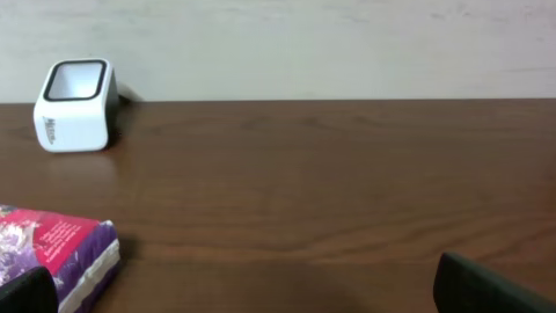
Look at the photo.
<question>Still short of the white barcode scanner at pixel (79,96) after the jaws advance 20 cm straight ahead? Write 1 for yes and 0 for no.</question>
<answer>1</answer>
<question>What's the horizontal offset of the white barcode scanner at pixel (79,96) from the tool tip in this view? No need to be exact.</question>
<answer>left by 20 cm</answer>
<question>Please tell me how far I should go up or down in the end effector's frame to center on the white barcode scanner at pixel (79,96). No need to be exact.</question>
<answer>down by 6 cm</answer>
